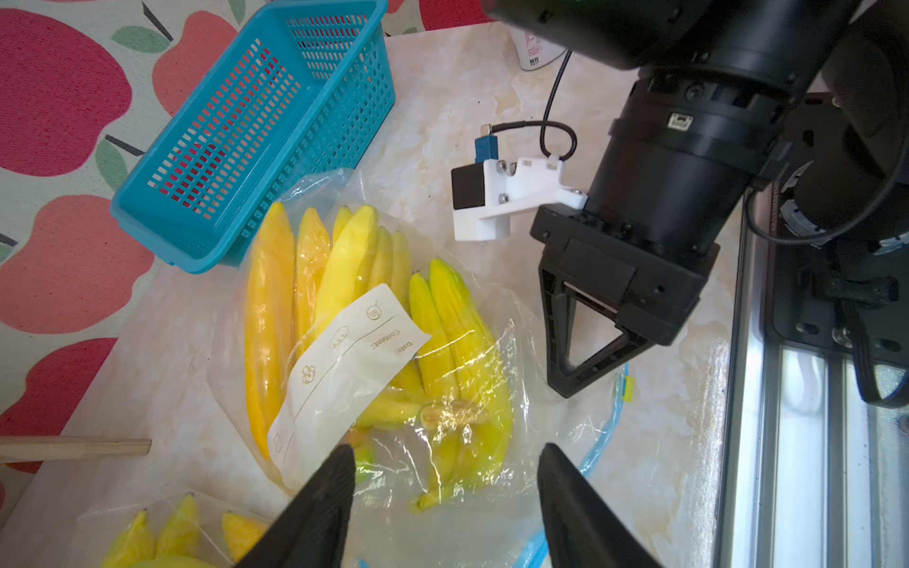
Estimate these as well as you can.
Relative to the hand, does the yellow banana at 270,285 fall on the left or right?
Left.
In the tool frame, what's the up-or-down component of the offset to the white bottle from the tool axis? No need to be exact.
5 in up.
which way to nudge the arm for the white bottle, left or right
Right.
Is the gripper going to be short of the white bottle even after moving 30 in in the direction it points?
No.
